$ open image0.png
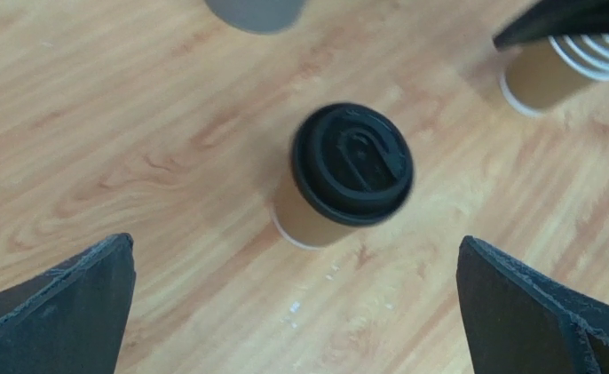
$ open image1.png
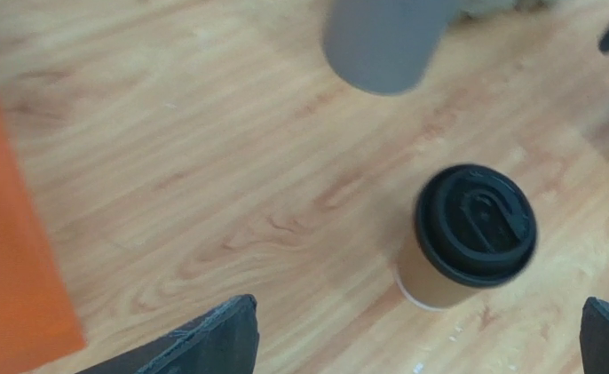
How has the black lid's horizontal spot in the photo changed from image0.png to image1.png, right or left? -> right
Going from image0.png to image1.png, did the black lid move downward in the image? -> yes
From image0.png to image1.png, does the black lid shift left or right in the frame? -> right
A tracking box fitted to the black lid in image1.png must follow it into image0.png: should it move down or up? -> up
